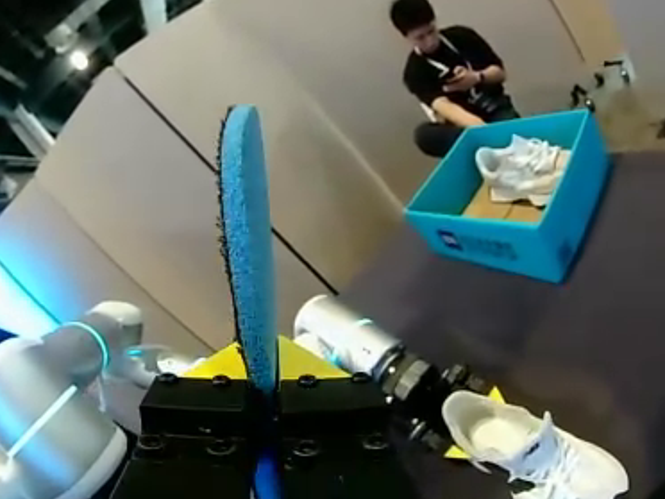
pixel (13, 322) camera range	1.32 metres.
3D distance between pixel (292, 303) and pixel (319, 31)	1.40 metres.
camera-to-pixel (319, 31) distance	1.71 metres.
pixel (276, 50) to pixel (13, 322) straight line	1.93 metres.
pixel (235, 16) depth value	1.60 metres.
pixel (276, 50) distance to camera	1.71 metres.
